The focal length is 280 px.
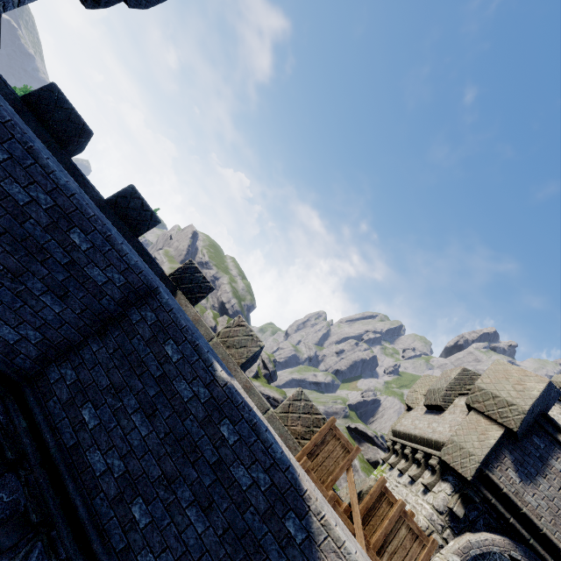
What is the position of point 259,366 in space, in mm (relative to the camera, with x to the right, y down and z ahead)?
(-5269, 22086, 71750)

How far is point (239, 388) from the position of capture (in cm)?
492

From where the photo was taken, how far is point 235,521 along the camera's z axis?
3779 millimetres

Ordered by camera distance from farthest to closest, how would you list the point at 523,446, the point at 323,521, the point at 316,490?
the point at 523,446 > the point at 316,490 > the point at 323,521

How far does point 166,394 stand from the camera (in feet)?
14.6

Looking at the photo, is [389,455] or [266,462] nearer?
[266,462]

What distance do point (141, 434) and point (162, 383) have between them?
75cm

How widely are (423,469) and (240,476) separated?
26.2ft

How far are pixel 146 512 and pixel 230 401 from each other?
175 centimetres

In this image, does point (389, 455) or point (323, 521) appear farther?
point (389, 455)

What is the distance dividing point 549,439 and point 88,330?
38.0 feet

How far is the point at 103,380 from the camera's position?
4539 mm

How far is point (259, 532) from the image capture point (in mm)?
3729

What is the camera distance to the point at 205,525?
148 inches

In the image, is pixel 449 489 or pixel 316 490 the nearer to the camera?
pixel 316 490

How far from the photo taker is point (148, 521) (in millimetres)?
3803

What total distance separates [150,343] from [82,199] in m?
2.54

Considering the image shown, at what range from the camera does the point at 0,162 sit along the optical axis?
392 cm

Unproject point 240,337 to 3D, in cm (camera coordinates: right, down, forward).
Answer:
(-129, 183, 909)

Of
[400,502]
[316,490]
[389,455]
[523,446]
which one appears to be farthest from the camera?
[389,455]

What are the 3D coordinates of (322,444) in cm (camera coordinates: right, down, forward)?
(111, 437, 746)

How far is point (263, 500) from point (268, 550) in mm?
535

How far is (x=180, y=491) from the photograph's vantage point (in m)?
3.93
